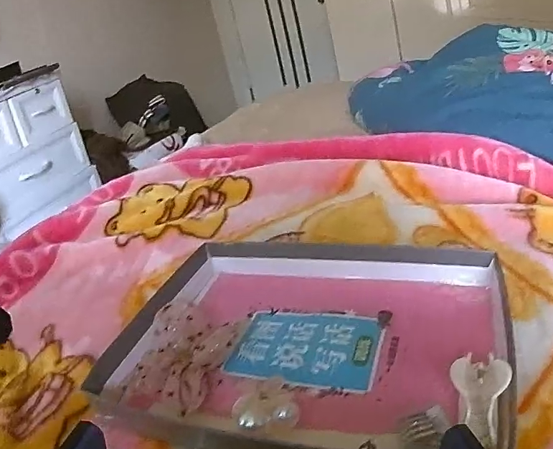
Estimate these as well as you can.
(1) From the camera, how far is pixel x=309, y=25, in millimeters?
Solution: Roughly 3061 mm.
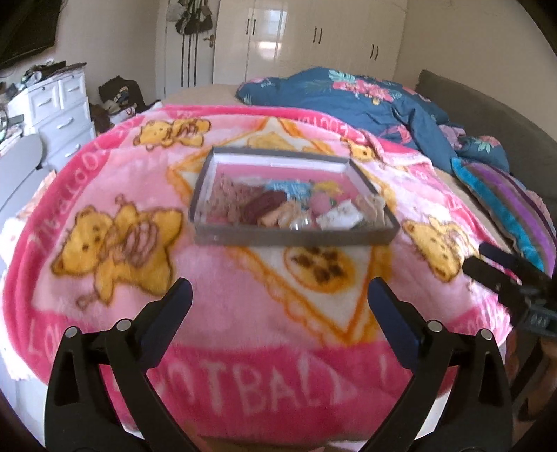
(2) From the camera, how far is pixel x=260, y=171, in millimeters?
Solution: Roughly 415 mm.
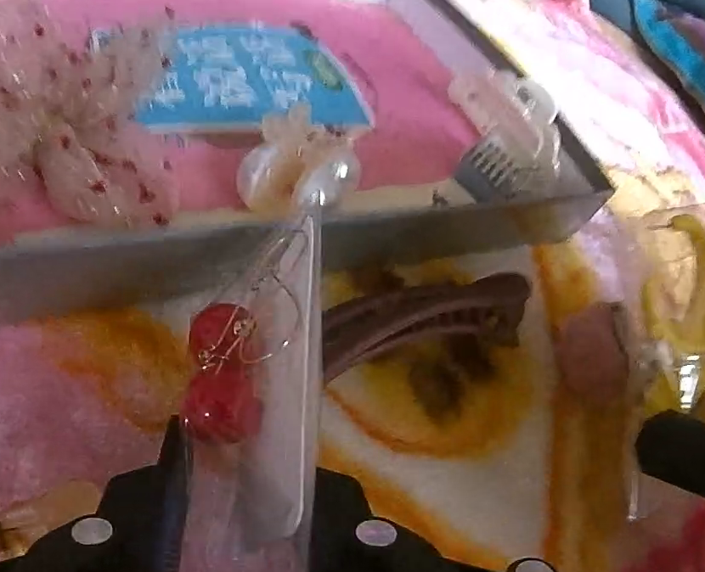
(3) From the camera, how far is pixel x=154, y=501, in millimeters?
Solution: Roughly 80 mm.
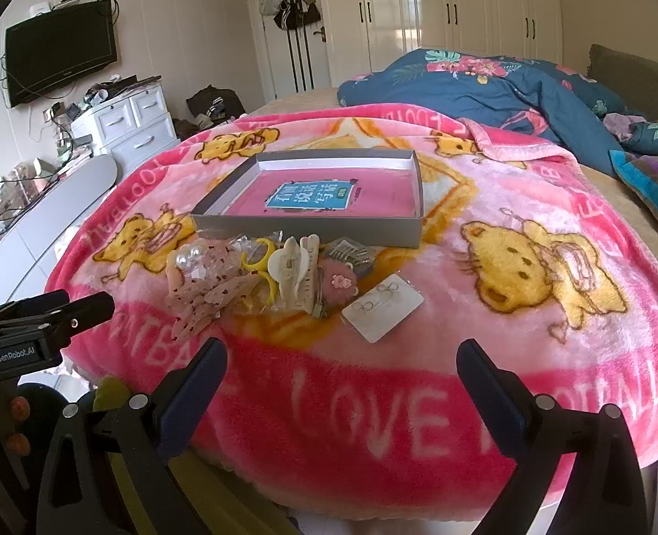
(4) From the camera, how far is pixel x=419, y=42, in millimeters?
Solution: Roughly 1876 mm.
